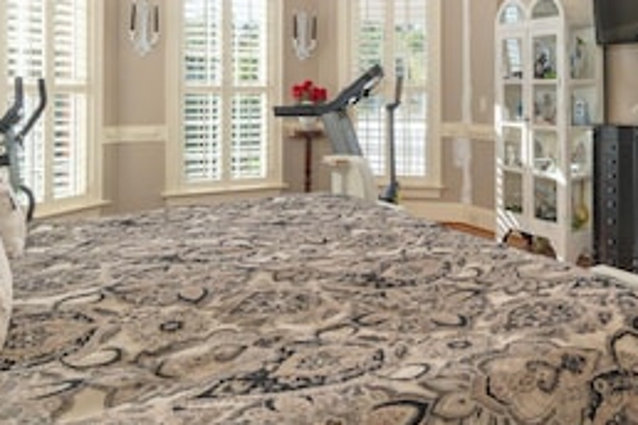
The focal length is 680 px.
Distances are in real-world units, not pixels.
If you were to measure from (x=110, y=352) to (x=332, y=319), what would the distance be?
15.9 inches

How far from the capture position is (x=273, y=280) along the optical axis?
5.54ft

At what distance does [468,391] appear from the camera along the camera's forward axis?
110 cm

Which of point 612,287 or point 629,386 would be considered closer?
point 629,386

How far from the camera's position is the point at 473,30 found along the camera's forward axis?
5.79m

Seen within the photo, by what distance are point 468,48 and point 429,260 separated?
4445mm

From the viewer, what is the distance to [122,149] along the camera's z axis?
5.94 meters

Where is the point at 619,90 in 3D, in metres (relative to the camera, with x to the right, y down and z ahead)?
(2.14, -0.85, 4.47)

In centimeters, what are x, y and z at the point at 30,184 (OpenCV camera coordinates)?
(-197, -26, 539)

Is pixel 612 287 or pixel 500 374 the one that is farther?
pixel 612 287

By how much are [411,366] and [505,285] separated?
48 cm

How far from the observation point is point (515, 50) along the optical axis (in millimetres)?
4948

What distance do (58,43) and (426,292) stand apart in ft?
15.4

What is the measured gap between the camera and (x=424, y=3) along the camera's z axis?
5942mm

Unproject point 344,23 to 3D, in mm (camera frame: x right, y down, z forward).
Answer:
(252, -1740, 6115)

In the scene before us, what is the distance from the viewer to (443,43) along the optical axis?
5935mm

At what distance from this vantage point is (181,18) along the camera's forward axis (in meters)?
5.88

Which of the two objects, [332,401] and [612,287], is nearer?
[332,401]

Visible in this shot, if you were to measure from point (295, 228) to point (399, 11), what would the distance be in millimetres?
4253

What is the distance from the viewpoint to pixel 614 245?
4.11m

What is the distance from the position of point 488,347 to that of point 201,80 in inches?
204
